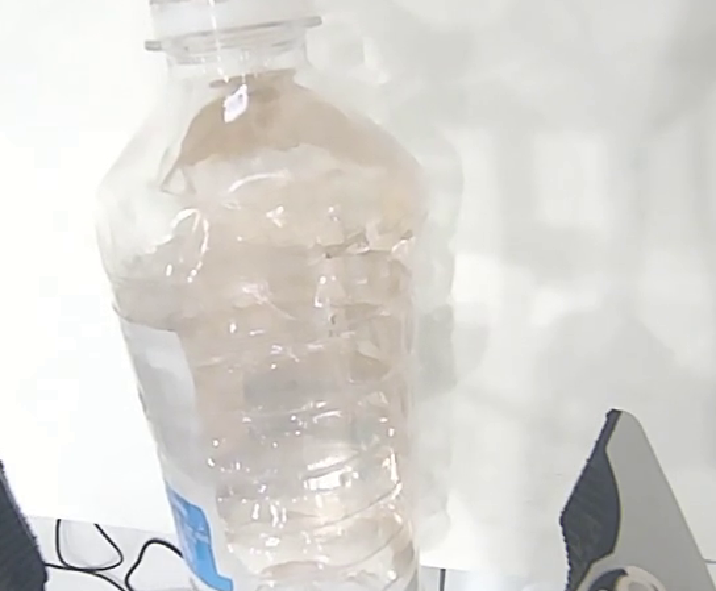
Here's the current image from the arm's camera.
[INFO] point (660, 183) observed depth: 15.4cm
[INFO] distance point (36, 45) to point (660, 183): 15.3cm
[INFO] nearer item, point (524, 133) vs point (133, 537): point (524, 133)
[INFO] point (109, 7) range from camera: 15.0cm
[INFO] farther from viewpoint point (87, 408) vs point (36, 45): point (87, 408)
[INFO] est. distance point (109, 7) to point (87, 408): 12.3cm
